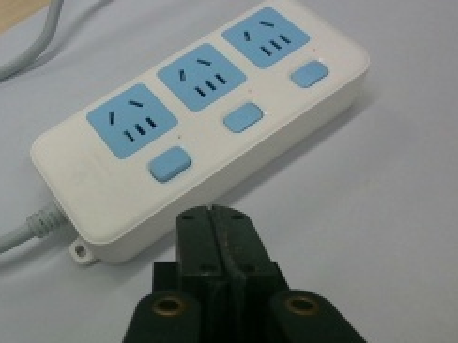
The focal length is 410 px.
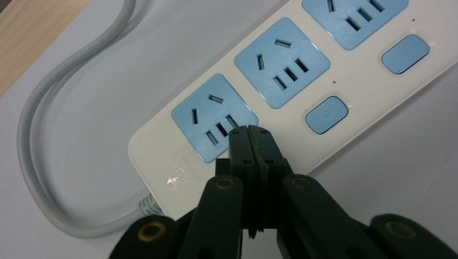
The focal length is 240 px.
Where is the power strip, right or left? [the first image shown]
left

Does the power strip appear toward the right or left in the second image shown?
right

